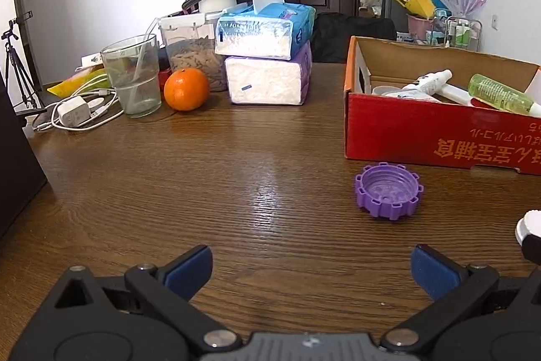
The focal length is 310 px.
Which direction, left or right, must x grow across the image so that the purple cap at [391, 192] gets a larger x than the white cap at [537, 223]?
left
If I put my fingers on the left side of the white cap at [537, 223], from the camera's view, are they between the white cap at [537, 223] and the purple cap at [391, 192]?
yes
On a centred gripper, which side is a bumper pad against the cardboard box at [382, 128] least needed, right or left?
left
